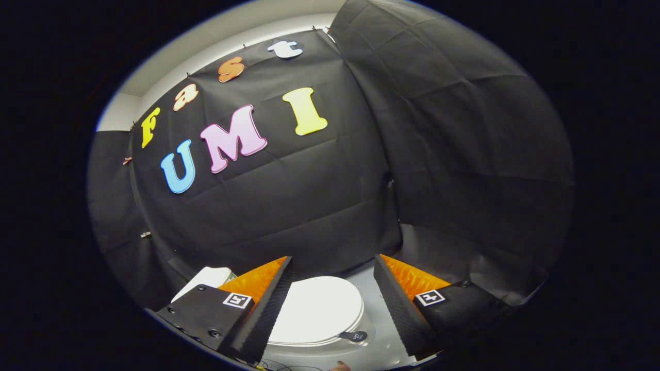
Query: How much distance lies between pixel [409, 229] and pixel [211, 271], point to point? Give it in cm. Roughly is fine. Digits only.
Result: 117
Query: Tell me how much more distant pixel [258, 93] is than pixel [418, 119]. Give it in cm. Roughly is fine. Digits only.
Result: 17
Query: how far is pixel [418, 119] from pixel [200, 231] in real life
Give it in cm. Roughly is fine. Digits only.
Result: 143
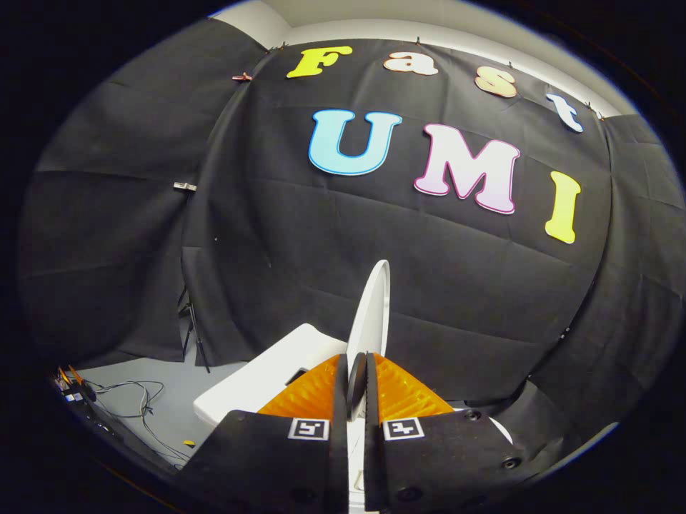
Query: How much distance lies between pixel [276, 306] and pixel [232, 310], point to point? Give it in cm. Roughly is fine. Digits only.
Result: 35
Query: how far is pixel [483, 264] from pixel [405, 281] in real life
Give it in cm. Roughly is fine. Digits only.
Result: 30
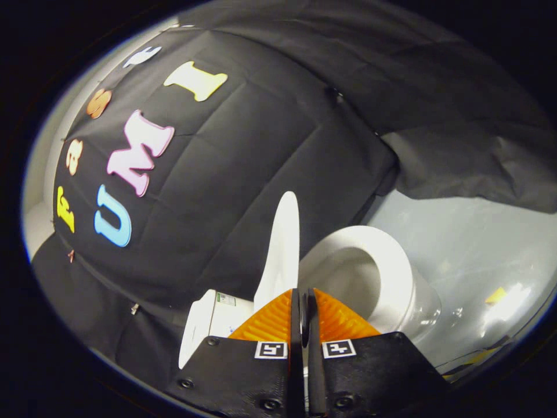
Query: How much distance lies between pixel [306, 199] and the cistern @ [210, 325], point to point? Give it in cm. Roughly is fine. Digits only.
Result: 73
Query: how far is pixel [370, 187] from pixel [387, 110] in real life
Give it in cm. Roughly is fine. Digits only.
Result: 51
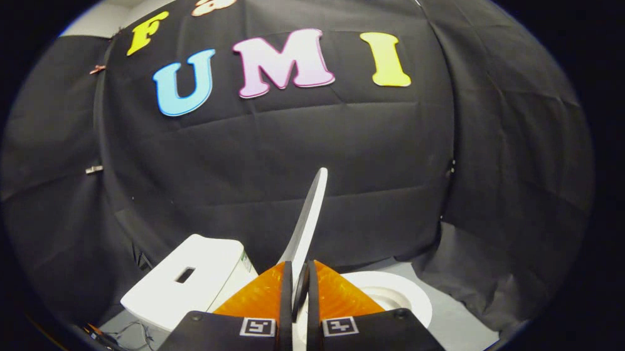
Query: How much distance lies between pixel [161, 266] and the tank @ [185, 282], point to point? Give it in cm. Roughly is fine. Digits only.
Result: 11
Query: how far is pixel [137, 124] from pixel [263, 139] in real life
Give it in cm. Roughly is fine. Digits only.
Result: 73
